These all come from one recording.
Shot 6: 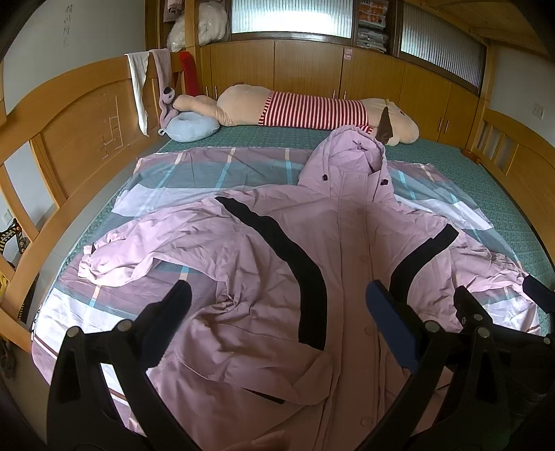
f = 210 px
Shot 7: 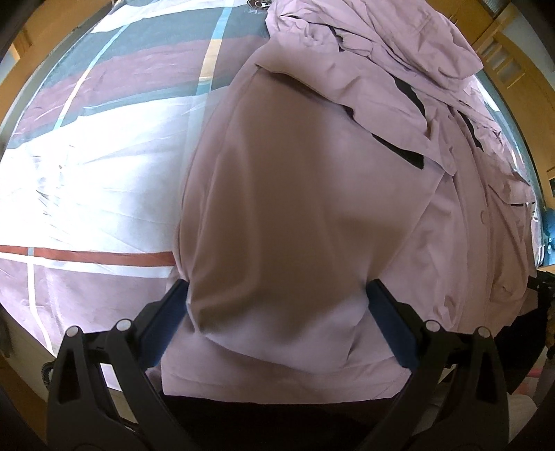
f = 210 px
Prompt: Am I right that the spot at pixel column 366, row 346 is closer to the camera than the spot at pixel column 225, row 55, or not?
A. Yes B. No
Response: A. Yes

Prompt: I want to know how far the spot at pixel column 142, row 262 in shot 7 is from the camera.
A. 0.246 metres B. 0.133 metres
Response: B. 0.133 metres

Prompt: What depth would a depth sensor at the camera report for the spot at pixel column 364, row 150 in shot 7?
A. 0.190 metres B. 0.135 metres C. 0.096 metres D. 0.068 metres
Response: B. 0.135 metres

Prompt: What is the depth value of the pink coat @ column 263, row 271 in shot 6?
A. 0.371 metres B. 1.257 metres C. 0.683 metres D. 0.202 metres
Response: A. 0.371 metres

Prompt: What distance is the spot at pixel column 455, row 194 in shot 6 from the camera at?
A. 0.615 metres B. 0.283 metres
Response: A. 0.615 metres

